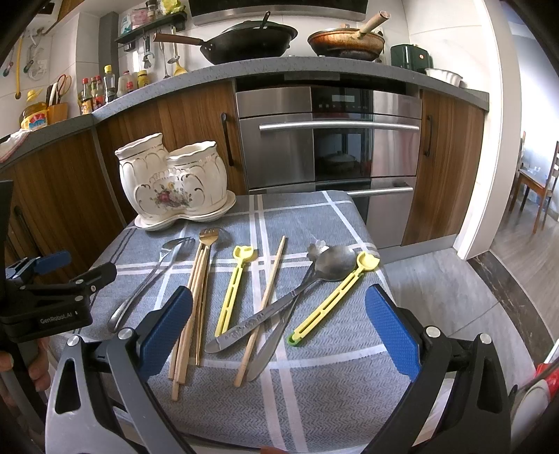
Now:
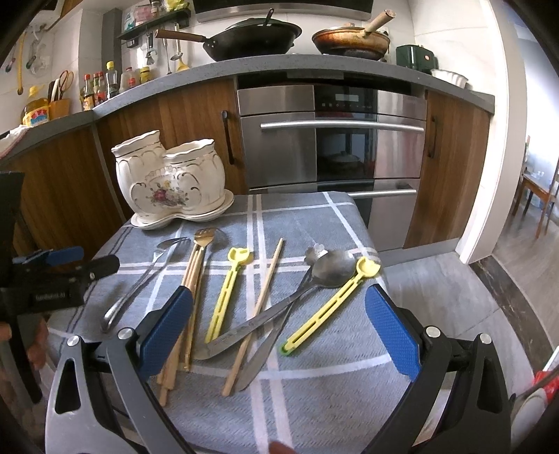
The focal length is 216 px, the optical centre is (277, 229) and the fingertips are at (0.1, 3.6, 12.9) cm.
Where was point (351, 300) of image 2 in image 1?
[352, 292]
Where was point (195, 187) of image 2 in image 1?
[198, 188]
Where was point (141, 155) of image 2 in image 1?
[144, 157]
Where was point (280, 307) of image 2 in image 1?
[285, 300]
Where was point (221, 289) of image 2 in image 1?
[228, 285]
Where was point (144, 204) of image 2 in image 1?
[148, 206]
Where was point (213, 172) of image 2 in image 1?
[216, 174]
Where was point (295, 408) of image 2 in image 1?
[304, 395]
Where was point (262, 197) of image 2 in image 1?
[263, 197]
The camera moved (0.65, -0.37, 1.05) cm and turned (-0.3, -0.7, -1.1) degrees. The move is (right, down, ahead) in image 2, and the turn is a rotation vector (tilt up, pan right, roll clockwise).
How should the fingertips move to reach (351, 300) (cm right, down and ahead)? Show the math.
In image 1: (352, 292)
Lens distortion: small
With the camera's turn undone = (352, 292) rotated by (0.3, 0.7, 1.1) degrees = (354, 292)
Shift in y = 292 - 300 = -8 px, too small to triangulate
Estimated depth ≈ 18.5 cm
Right of the camera ≈ 6.9 cm
Down from the camera ≈ 6.6 cm
Offset = (right, down, depth) - fingertips = (6.9, 6.6, 18.5) - (0.1, 3.6, 12.9) = (6.8, 3.0, 5.6) cm
Between the fingers? no
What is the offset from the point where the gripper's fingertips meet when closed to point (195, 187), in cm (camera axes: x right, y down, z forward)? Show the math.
In image 1: (198, 188)
Lens distortion: small
With the camera's turn undone = (198, 188) rotated by (0.3, 0.7, 1.1) degrees = (202, 186)
Shift in x = 202 - 195 = 7 px, too small to triangulate
Estimated depth ≈ 27.4 cm
Right of the camera ≈ -11.1 cm
Down from the camera ≈ -5.6 cm
Offset = (right, down, depth) - fingertips = (-11.1, -5.6, 27.4) - (0.1, 3.6, 12.9) = (-11.2, -9.2, 14.5) cm
Between the fingers? no
